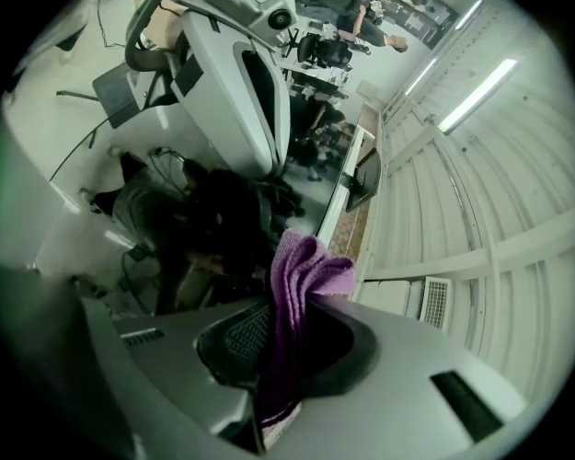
1. Can you tell me which is farther away, pixel (x=396, y=248) or pixel (x=363, y=294)?
pixel (x=396, y=248)
2. Depth comparison between pixel (x=400, y=198) and pixel (x=406, y=216): which is farther?
pixel (x=400, y=198)
3. Can you estimate how far pixel (x=398, y=122) is from pixel (x=406, y=216) (cm)? Don't use digits.
three hundred twenty centimetres
4. Determine the additional camera distance of pixel (x=398, y=122) over pixel (x=411, y=162). Use cm. Don't use digits.
eighty-eight centimetres
5. What's the range from the camera to pixel (x=380, y=238) (cm)? Don't use digits.
one hundred sixty centimetres
6. dist pixel (x=363, y=294) to pixel (x=396, y=248) (cm)? Don't use digits.
seventy-one centimetres
